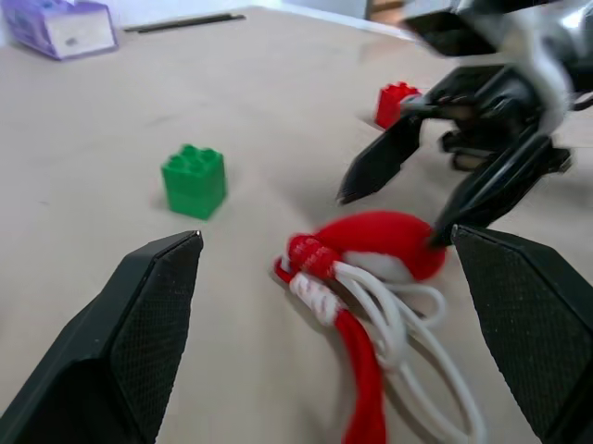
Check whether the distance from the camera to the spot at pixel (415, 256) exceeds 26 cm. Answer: no
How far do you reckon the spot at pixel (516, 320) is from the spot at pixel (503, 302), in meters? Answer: roughly 0.005 m
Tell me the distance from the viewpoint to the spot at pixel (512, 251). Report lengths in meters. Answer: roughly 0.077 m
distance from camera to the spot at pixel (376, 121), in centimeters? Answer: roughly 37.6 cm
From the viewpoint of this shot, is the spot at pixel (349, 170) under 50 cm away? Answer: yes
